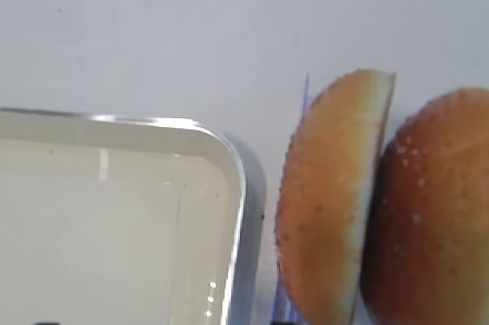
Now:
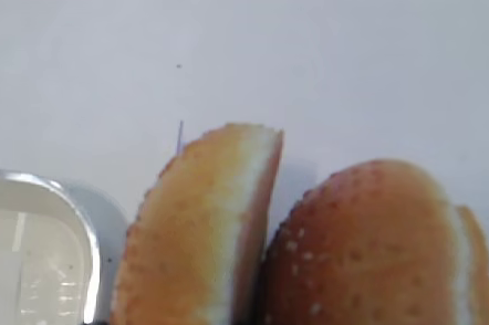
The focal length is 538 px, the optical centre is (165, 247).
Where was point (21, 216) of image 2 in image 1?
[175, 157]
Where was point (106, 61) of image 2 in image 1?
[239, 37]
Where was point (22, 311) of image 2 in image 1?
[181, 231]
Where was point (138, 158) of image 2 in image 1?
[266, 110]
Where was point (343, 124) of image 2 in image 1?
[434, 73]
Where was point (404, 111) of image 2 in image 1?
[485, 59]
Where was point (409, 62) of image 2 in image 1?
[488, 21]
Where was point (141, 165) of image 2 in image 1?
[268, 116]
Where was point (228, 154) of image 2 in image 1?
[360, 83]
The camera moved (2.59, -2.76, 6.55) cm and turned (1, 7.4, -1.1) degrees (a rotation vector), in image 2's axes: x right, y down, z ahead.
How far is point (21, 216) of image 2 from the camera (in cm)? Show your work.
Same point in image 1: (175, 157)
Lens distortion: small
Corrected for the turn = (175, 157) rotated by (-1, -7.4, 1.1) degrees = (107, 166)
Parallax in x = 107 - 21 = 86 px
Pixels from centre = 107 - 165 = -58 px
Depth = (focal length · move right - pixels from centre · move ahead) / parallax = (538 · 2.59 - (-58) · 6.55) / 86 = (1393.42 - (-379.9)) / 86 = 1773.32 / 86 = 20.6 cm
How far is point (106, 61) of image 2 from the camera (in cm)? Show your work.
Same point in image 1: (239, 37)
Lens distortion: small
Corrected for the turn = (239, 37) rotated by (-1, -7.4, 1.1) degrees = (173, 51)
Parallax in x = 173 - 106 = 67 px
Pixels from centre = 173 - 165 = 8 px
Depth = (focal length · move right - pixels from centre · move ahead) / parallax = (538 · 2.59 - 8 · 6.55) / 67 = (1393.42 - 52.4) / 67 = 1341.02 / 67 = 20.0 cm
